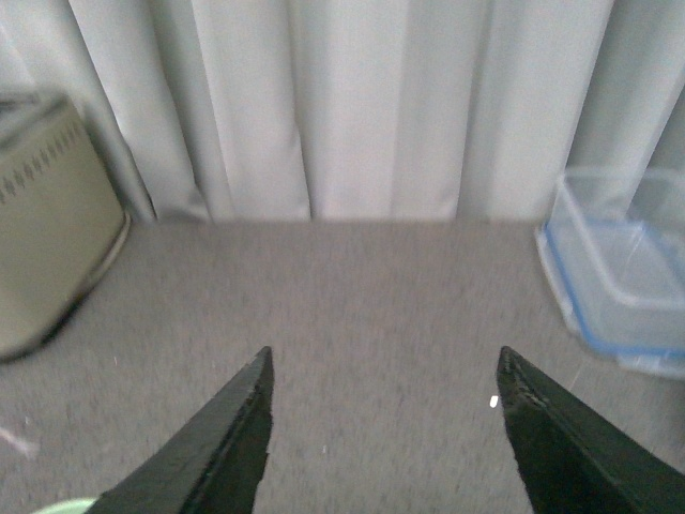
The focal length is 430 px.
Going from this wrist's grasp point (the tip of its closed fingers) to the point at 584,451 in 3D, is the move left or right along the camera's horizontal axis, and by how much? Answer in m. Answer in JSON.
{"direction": "right", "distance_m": 0.031}

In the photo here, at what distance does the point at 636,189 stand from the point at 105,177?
0.638 m

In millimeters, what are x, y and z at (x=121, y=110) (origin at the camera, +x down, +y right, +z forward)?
(-171, -248, 474)

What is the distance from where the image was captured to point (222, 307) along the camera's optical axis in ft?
1.545

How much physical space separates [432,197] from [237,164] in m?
0.244

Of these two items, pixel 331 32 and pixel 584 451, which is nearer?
pixel 584 451

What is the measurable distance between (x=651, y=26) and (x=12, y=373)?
2.368ft

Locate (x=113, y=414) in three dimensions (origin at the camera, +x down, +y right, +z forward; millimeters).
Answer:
(134, -201, 372)

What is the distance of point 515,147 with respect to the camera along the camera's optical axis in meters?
0.498

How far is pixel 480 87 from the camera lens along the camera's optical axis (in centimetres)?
46.6

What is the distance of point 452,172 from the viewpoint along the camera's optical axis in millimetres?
513

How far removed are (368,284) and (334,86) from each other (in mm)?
222

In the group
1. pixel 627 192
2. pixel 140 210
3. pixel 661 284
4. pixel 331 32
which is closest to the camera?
pixel 331 32

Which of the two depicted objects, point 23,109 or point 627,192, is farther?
point 627,192

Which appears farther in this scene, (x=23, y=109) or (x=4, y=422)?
(x=23, y=109)

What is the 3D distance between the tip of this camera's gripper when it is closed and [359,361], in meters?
0.313

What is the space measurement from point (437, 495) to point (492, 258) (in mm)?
295

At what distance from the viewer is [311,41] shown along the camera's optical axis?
1.447 ft

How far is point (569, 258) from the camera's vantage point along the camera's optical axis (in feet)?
1.447

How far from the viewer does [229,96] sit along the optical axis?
0.458 m

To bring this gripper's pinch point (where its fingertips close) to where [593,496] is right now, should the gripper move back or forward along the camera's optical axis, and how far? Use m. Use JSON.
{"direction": "back", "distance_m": 0.033}

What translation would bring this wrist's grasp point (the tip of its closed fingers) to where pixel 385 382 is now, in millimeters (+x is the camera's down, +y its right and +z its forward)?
(86, 31, 285)

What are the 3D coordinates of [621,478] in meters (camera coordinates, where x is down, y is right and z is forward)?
(0.032, 0.041, 0.062)

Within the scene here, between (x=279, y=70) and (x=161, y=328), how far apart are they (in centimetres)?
29.9

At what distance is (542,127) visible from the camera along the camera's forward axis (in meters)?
0.477

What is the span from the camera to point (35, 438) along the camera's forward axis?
1.174ft

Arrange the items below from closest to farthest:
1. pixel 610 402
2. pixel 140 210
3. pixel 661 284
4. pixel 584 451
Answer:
pixel 584 451 < pixel 610 402 < pixel 661 284 < pixel 140 210
